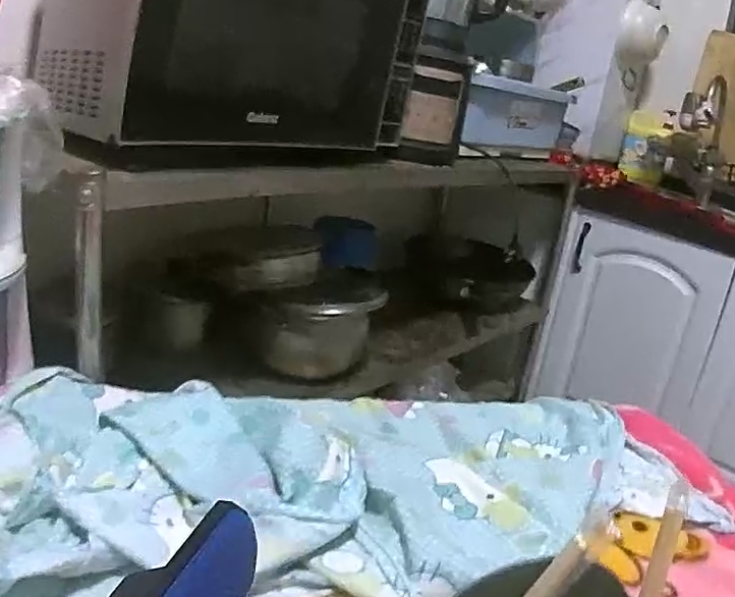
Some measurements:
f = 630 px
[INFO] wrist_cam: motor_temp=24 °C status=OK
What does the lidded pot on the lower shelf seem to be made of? It seems to be made of metal.
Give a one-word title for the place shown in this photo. Kitchen
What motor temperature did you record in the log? The log records a motor temperature of 24 °C.
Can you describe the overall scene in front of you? I see a home kitchen with a microwave on top of a shelving unit, and pots and pans stored on the shelf below. A crumpled light-blue patterned cloth is spread across the foreground. To the right are pale cabinets beneath a dark counter with a tap.
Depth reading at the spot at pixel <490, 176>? approx. 1.13 meters
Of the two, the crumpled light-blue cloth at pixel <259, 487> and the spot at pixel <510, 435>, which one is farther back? the spot at pixel <510, 435>
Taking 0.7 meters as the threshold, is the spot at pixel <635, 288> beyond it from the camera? yes
